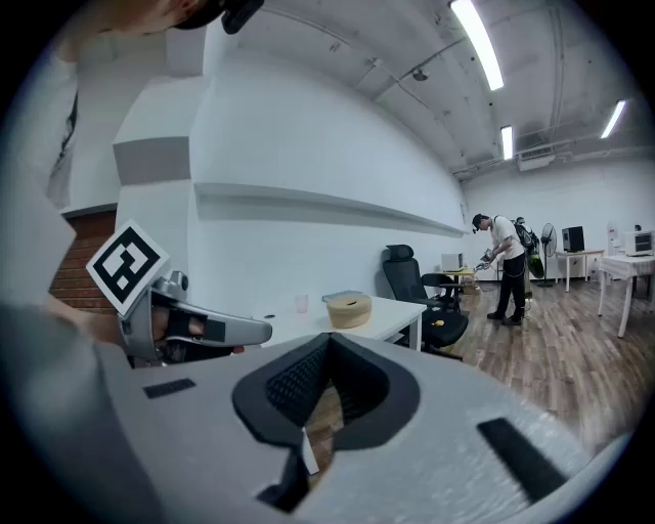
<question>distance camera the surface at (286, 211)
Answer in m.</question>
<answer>1.019</answer>
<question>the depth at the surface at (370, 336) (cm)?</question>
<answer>53.6</answer>
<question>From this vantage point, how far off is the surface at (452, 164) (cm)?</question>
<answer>312.7</answer>
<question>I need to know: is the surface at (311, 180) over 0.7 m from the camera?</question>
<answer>yes</answer>
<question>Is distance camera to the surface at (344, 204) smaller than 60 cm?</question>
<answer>no</answer>
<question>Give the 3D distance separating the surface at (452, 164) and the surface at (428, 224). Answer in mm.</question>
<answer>2796</answer>
